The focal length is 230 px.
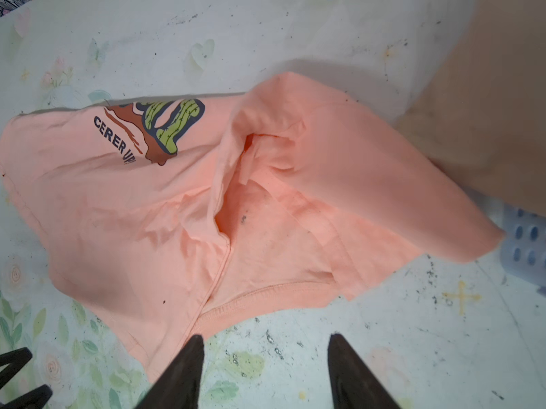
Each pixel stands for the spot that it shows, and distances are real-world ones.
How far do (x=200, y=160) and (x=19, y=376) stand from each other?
1.731ft

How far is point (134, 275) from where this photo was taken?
0.300 meters

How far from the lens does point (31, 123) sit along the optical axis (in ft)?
1.306

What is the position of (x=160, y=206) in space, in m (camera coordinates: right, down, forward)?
(-0.149, 0.003, 0.296)

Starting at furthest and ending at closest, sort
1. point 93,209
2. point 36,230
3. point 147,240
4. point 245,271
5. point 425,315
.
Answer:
point 36,230, point 93,209, point 147,240, point 245,271, point 425,315

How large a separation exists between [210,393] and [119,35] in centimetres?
47.1

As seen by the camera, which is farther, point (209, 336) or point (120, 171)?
point (120, 171)

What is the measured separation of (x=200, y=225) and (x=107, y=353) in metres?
0.252

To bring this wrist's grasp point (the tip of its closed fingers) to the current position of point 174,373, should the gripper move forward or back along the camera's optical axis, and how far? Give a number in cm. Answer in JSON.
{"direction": "back", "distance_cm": 2.4}

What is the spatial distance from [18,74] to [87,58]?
0.193 metres

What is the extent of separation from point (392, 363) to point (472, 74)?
21.7 centimetres

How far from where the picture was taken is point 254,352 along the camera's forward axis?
0.811 ft

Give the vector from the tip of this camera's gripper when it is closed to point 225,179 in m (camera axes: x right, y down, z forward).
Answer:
(-0.039, -0.075, 0.114)

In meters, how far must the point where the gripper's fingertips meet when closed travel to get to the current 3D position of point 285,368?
0.180

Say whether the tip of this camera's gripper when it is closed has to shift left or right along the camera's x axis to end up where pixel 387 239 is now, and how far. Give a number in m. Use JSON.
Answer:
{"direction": "right", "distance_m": 0.102}

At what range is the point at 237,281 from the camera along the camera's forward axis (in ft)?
0.845

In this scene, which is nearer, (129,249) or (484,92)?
(484,92)

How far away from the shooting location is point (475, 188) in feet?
0.495

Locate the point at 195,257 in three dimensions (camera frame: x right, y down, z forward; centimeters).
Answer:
(-9.6, 6.2, 27.6)

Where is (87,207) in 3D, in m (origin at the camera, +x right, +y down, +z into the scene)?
(-0.284, 0.005, 0.341)

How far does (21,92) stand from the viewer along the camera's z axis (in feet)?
1.366

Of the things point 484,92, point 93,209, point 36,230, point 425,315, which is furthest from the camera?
point 36,230

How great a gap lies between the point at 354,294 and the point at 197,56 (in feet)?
1.024

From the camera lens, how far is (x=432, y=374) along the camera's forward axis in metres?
0.195

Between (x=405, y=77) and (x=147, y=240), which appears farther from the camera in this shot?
(x=147, y=240)

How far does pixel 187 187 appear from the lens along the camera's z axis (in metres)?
0.276

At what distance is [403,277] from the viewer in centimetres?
20.6
